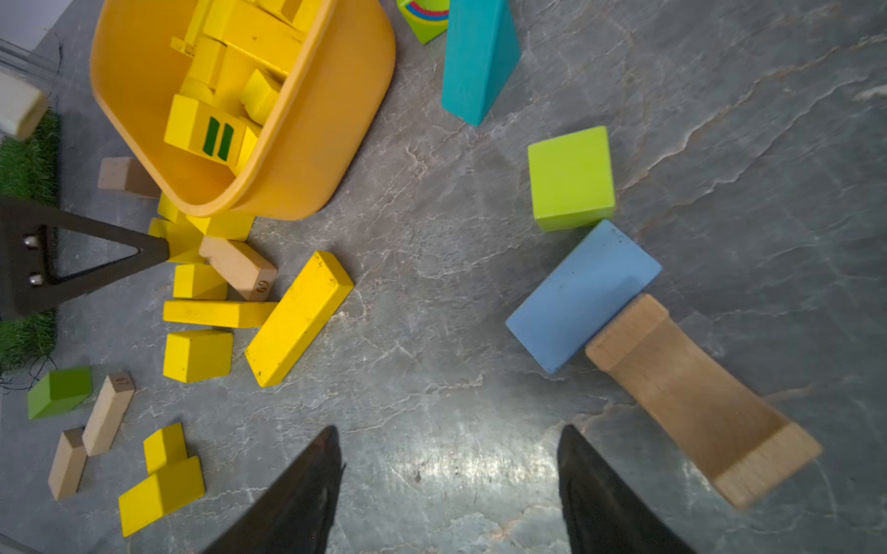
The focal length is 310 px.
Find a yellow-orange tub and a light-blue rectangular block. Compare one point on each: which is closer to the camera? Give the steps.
Yellow-orange tub: pixel (337, 83), depth ≈ 16.0 cm
Light-blue rectangular block: pixel (608, 270), depth ≈ 12.6 cm
Comparison: 12.6 < 16.0
Answer: light-blue rectangular block
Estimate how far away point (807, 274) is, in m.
0.113
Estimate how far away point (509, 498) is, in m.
0.149
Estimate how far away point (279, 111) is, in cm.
14.1
